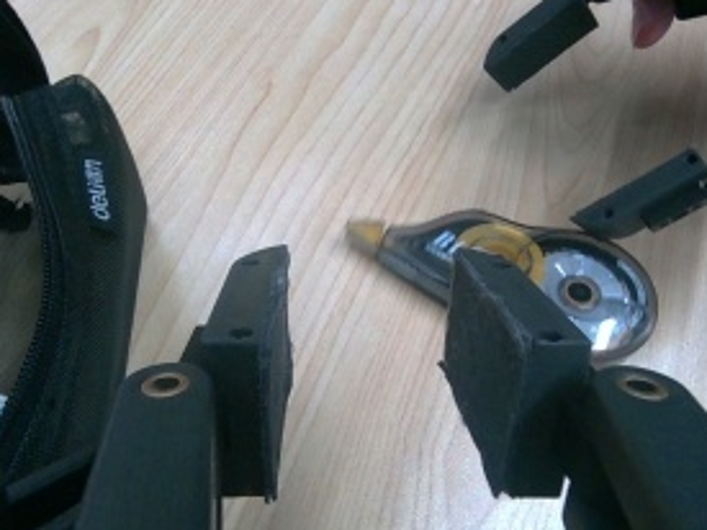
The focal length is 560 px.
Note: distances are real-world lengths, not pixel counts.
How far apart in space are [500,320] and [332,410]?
0.327 feet

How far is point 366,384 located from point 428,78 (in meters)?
0.146

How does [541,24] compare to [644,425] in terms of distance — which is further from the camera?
[541,24]

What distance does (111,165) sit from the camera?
0.458ft

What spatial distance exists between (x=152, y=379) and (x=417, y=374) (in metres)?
0.121

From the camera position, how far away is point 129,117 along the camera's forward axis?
233mm

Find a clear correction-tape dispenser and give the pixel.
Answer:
[533,271]

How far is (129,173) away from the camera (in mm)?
161

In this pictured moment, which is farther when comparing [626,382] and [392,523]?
[392,523]

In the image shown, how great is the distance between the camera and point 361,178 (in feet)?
0.727

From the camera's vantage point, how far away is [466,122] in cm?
24.0

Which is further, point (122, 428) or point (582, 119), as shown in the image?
point (582, 119)

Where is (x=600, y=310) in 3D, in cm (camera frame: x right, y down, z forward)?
(7.8, 1.4, 18.1)

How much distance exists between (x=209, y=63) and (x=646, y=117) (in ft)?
0.633

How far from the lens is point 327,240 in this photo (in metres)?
0.205

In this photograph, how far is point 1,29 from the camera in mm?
149

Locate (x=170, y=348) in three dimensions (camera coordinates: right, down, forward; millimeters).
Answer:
(-60, 28, 180)

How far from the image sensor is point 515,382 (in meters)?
0.078
